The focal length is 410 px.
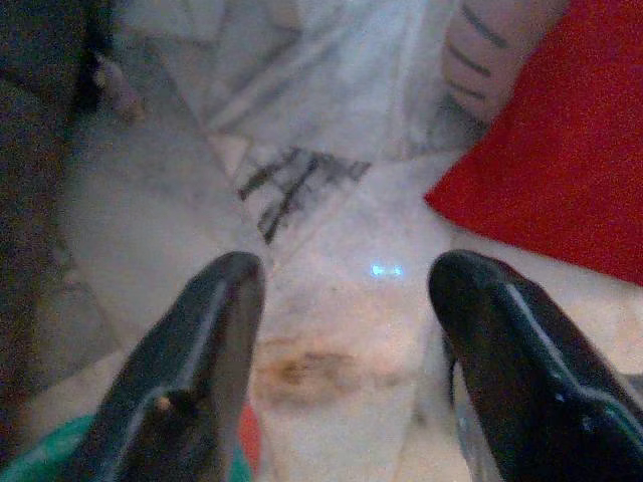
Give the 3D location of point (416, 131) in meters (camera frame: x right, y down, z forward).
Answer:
(0.141, -0.171, 0.638)

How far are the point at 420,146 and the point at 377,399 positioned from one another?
0.401m

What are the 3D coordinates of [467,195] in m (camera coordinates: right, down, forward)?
(0.196, -0.061, 0.563)

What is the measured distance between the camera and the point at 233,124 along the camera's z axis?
2.148 feet

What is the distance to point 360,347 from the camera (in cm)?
63.3

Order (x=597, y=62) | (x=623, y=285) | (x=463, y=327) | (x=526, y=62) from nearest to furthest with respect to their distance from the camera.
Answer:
(x=463, y=327) → (x=597, y=62) → (x=526, y=62) → (x=623, y=285)

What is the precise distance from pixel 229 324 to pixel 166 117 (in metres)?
0.677

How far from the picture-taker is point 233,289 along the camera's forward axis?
0.248 feet

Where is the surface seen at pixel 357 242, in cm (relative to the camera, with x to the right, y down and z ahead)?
(4.8, 0.5, 63.8)

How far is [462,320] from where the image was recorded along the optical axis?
88mm

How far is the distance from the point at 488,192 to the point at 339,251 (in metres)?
0.236

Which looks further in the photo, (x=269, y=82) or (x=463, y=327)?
(x=269, y=82)

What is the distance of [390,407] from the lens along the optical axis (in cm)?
62.7

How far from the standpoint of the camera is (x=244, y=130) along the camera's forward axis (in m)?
0.654

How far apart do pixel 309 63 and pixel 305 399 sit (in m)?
0.534

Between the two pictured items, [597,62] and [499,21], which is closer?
[597,62]

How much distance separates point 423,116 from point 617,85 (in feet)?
1.036

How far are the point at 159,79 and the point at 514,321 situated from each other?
2.389ft

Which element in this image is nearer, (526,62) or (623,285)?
(526,62)

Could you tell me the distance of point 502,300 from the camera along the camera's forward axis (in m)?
0.071

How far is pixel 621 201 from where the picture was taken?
0.441 m

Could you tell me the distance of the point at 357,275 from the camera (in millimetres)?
636

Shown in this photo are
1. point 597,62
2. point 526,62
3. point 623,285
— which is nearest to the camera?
point 597,62
